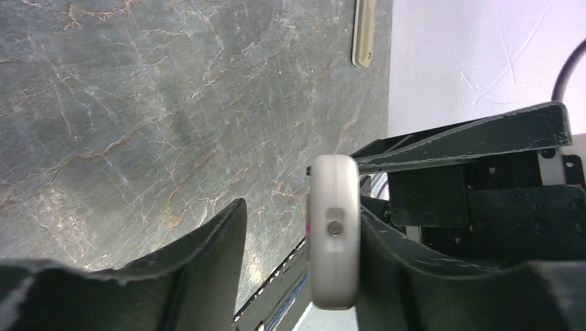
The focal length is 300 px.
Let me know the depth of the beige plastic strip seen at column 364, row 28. Close to 46.4 cm.
